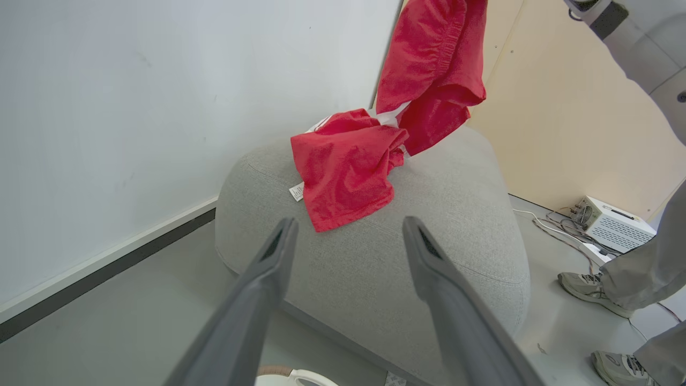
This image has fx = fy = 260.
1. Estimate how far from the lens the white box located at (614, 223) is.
120.8 centimeters
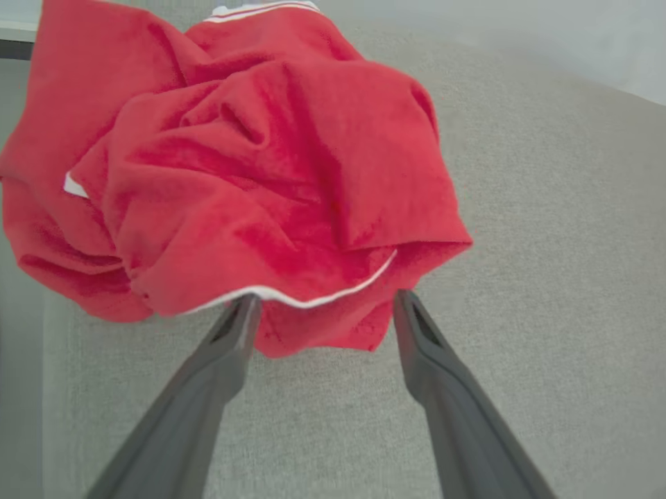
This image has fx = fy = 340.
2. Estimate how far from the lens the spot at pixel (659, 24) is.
53.9 centimeters
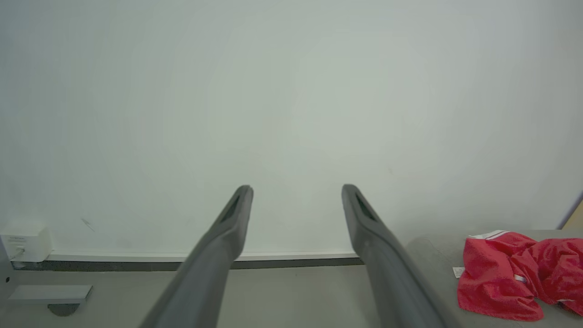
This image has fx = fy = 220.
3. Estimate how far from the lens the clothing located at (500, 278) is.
41.4 centimeters
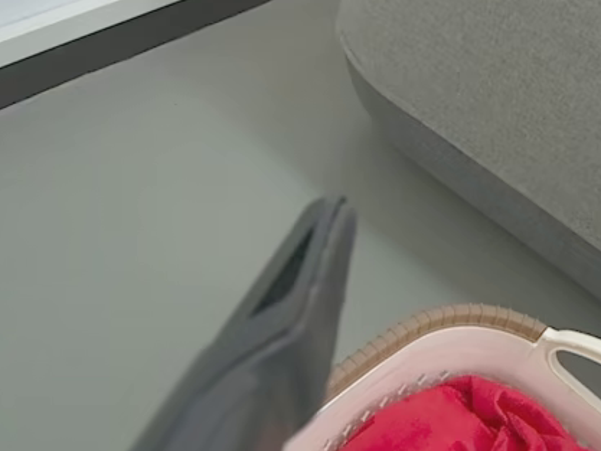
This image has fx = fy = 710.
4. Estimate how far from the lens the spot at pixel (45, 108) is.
63.5 centimeters
